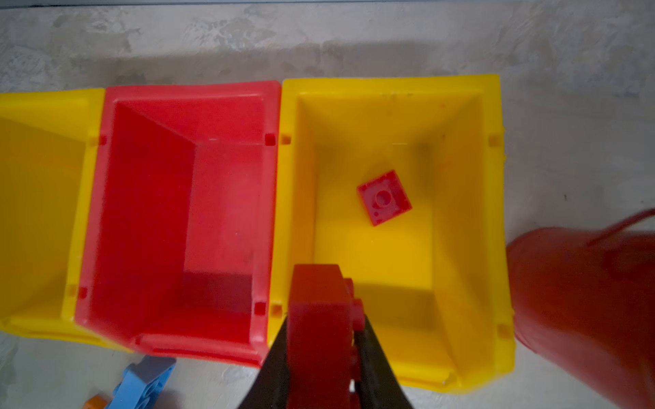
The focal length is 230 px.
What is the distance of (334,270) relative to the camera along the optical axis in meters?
0.090

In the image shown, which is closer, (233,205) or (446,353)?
(446,353)

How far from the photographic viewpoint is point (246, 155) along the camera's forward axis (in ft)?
0.710

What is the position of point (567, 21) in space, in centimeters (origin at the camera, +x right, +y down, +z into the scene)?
(20.7, -14.3, 19.5)

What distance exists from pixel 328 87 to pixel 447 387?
0.612 feet

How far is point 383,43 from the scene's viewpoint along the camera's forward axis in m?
0.213

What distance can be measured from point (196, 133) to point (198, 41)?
0.354 feet

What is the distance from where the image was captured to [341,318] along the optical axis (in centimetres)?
6.7

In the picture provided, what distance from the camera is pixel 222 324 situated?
7.12 inches

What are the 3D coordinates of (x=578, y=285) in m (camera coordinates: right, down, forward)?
(0.132, 0.040, 0.119)

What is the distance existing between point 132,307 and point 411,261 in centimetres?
20.9

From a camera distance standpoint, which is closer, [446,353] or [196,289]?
[446,353]

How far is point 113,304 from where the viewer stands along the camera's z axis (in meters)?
0.150

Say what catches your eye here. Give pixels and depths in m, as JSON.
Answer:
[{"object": "small red brick", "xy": [384, 197], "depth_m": 0.177}]

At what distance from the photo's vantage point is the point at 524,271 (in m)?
0.155

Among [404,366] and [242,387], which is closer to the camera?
[404,366]

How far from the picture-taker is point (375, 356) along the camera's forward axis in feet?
0.233

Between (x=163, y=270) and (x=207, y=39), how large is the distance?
0.215 meters
